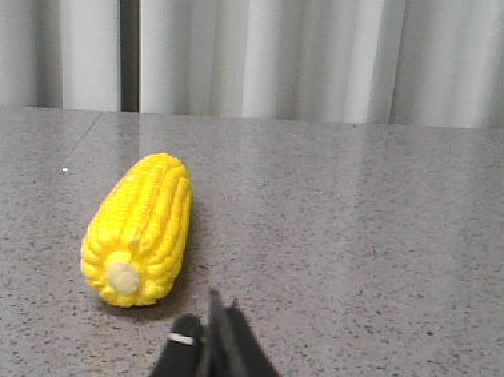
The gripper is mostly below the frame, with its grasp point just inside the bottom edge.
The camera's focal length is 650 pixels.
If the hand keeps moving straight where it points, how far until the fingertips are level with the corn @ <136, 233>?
Approximately 7.2 inches.
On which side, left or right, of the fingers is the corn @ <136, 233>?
Left.
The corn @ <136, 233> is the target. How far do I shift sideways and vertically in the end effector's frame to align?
Left: 1.4 inches and down: 2.4 inches.
